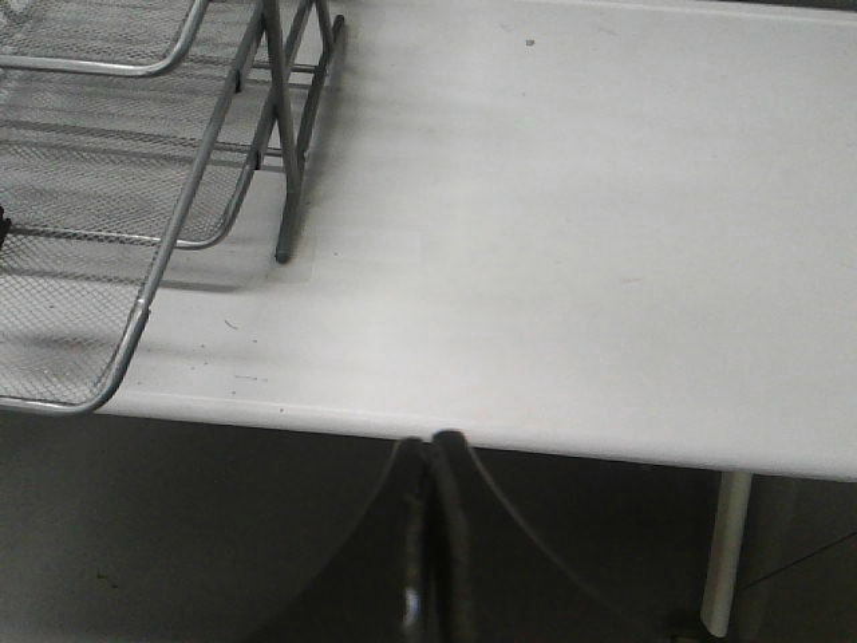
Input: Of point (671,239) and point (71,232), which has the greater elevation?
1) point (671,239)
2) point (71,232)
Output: 2) point (71,232)
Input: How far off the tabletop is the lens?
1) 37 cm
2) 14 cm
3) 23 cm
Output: 1) 37 cm
